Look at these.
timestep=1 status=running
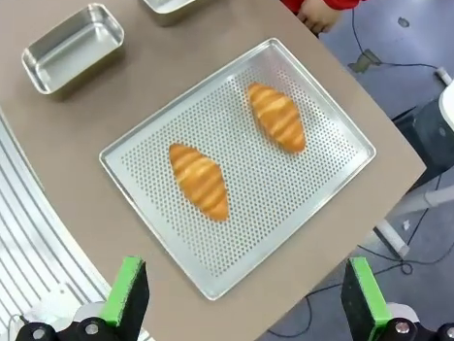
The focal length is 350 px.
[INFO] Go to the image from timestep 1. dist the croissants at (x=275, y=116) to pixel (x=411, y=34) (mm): 1772
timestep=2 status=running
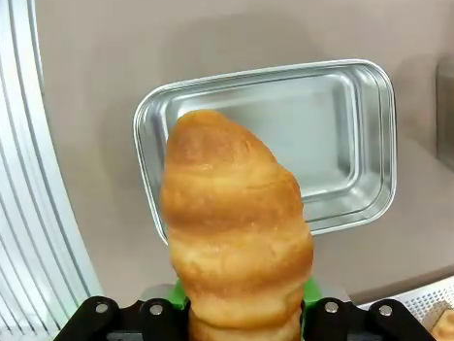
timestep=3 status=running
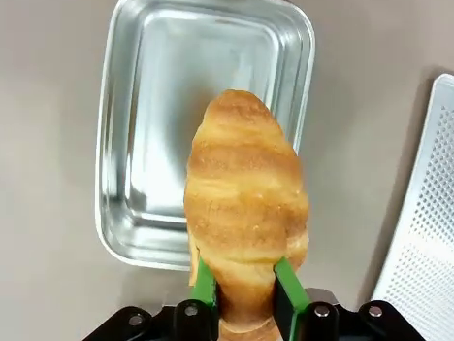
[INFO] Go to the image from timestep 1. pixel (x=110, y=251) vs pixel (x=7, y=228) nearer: pixel (x=110, y=251)
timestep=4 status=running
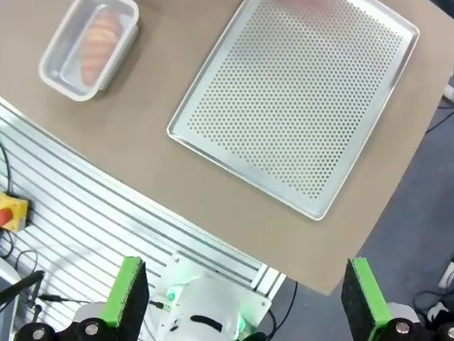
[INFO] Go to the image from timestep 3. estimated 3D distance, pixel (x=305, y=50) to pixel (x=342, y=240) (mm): 186
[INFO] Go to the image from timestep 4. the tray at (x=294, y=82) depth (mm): 579
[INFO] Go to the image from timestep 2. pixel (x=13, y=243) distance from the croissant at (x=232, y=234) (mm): 508
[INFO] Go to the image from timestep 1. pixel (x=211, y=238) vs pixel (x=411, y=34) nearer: pixel (x=211, y=238)
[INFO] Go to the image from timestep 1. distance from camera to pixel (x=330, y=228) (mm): 589
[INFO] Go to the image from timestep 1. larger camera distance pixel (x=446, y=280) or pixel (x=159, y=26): pixel (x=446, y=280)
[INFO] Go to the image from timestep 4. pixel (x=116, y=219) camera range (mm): 756
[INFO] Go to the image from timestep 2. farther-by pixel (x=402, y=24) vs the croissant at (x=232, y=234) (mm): 167
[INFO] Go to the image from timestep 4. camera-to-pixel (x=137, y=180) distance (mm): 604
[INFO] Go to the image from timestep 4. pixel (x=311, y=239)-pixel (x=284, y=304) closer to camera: pixel (x=311, y=239)
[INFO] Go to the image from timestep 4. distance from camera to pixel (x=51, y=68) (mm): 561
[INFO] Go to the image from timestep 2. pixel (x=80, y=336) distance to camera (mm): 90
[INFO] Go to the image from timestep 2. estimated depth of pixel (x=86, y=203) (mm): 302
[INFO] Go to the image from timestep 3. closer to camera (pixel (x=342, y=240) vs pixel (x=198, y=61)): pixel (x=198, y=61)
